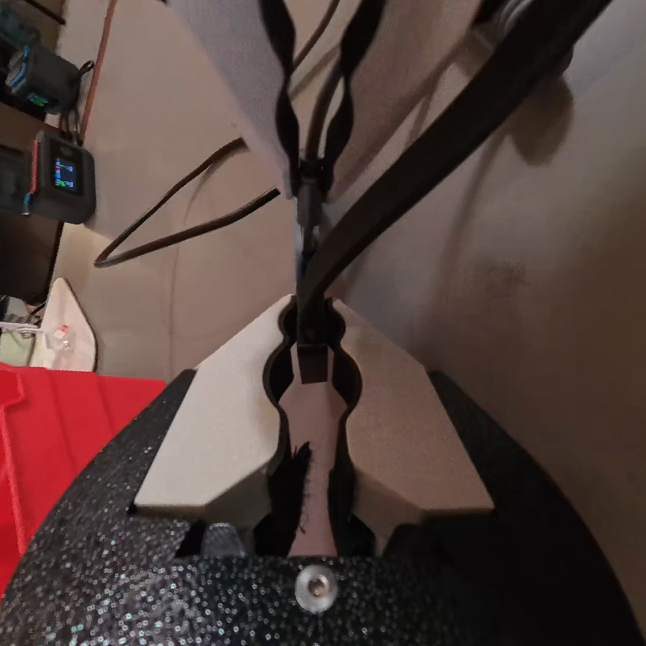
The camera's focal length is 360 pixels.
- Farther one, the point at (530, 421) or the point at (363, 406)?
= point at (530, 421)
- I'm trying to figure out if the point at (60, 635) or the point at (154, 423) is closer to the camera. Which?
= point at (60, 635)
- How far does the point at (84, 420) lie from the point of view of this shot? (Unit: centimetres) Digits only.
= 20.3
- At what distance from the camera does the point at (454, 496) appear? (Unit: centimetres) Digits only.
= 6.5
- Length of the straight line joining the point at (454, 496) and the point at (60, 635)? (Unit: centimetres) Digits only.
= 6.2
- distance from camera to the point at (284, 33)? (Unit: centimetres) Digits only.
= 8.3
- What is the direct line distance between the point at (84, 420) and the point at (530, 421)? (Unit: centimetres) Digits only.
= 22.5
